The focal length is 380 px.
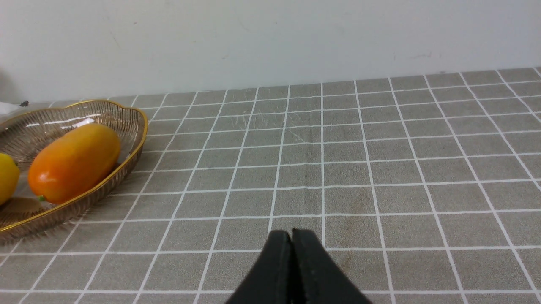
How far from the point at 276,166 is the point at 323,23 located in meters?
0.222

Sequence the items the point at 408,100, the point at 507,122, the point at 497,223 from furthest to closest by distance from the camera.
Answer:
the point at 408,100 → the point at 507,122 → the point at 497,223

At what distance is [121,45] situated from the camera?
0.559 m

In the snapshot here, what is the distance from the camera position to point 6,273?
33.3cm

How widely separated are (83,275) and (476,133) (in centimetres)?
41.3

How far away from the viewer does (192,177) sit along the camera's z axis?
0.417m

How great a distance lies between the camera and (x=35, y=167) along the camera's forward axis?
373 mm

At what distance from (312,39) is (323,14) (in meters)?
0.036

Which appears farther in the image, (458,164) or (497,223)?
(458,164)

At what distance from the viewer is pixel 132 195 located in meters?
0.404

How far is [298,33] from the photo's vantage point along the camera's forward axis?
52.5 cm

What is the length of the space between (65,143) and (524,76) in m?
0.568

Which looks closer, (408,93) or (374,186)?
(374,186)

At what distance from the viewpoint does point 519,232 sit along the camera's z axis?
0.308m

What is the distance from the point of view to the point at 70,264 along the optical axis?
0.335 meters

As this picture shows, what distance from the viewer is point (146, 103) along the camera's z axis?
22.92 inches

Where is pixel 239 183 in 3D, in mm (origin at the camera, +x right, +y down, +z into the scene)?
(-41, 25, 400)

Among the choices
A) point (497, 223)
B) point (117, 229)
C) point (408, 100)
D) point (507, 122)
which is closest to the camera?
point (497, 223)

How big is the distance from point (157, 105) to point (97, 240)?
0.871ft

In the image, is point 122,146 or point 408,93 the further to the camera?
point 408,93

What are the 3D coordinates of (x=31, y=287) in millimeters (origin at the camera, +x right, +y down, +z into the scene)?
(-205, 107, 319)

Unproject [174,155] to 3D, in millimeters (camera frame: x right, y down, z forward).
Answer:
(-123, -5, 456)

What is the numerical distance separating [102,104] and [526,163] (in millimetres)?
497
